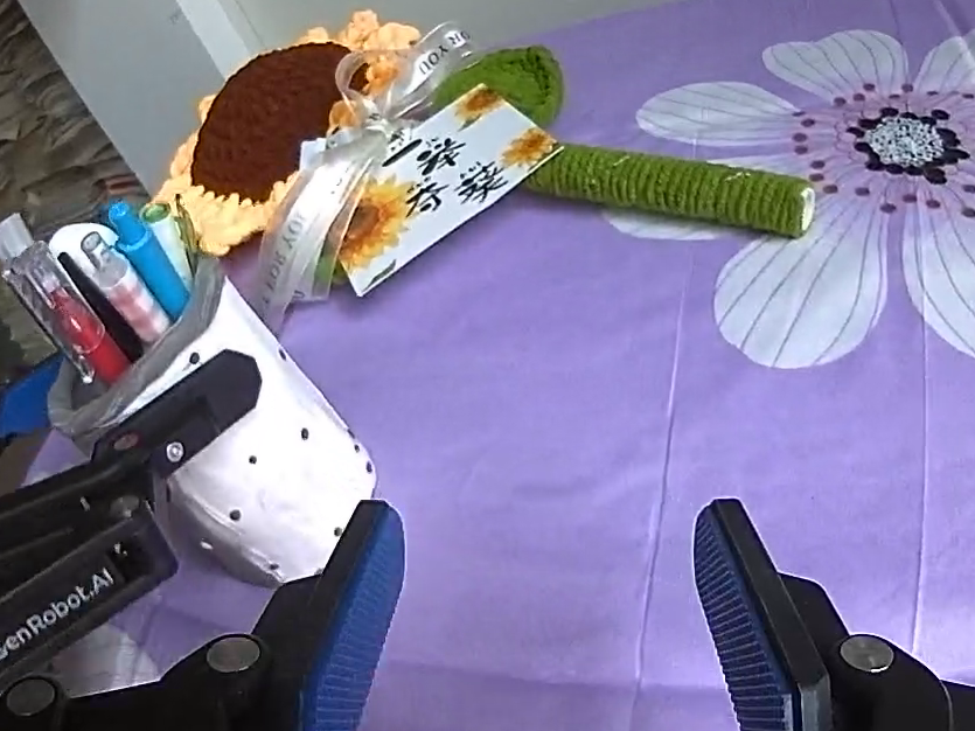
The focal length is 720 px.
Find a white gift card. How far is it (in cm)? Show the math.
Position in the image: (475, 150)
Edges: (342, 241), (523, 115)
Size in pixels = sqrt((523 - 342)^2 + (241 - 115)^2) = 221 px
Actual size ≈ 10.2 cm
Depth = focal length * actual size / size in pixels = 720 * 10.2 / 221 = 33.2 cm
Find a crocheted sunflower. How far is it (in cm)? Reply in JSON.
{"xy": [229, 175], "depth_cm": 38.2}
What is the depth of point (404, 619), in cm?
20.3
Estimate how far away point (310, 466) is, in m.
0.208
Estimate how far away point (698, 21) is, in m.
0.409
